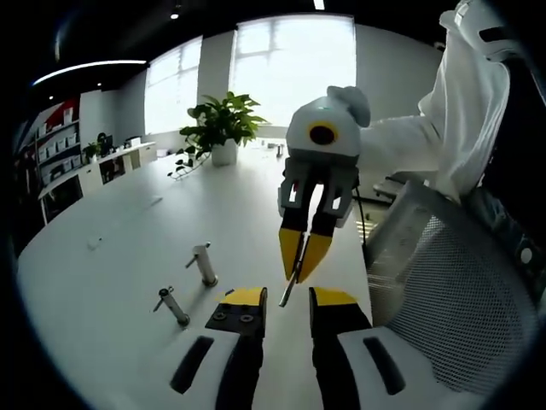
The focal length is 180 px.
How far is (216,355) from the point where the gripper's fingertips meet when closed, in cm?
7.8

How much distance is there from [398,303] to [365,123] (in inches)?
10.11

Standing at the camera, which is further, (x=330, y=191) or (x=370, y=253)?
(x=370, y=253)

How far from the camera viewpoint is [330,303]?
0.086 meters

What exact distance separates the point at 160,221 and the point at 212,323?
0.407 metres

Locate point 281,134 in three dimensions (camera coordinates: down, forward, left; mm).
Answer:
(-1002, 2299, 43)

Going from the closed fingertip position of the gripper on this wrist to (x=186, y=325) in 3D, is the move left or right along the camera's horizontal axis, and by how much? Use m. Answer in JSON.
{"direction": "left", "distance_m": 0.127}

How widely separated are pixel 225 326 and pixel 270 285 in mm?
192

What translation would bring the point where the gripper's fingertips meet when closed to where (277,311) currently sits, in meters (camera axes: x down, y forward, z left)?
(0.075, 0.093, 0.012)

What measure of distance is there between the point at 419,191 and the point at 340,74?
2.368m

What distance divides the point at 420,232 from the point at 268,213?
327mm

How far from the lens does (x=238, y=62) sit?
1972 millimetres

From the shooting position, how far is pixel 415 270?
215 millimetres

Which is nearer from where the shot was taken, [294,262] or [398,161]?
[294,262]

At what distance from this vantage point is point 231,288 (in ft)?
0.773

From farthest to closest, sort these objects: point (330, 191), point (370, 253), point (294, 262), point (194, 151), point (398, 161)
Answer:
point (194, 151) > point (370, 253) > point (398, 161) > point (330, 191) > point (294, 262)

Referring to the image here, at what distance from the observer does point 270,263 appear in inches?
11.32

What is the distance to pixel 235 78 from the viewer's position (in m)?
2.098

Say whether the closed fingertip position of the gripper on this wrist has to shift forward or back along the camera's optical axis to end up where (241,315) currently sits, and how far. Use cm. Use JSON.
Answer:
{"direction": "back", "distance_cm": 4.2}

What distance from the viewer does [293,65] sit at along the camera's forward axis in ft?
6.125

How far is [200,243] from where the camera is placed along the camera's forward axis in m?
0.318

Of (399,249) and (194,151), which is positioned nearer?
(399,249)

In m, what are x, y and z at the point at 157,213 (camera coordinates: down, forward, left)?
(0.014, 0.399, 0.340)

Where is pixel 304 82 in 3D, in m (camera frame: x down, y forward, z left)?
(-1.665, 1.954, -0.272)

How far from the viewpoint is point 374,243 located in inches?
12.23

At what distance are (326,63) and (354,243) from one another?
2.466 metres

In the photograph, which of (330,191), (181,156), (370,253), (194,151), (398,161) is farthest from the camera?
(181,156)
